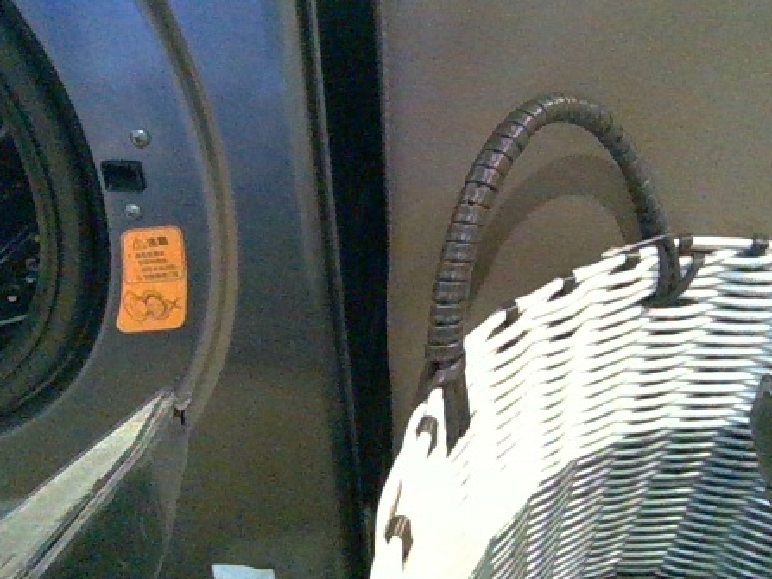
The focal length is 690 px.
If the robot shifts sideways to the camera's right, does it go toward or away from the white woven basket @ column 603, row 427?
toward
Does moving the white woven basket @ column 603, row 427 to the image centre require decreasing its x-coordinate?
yes
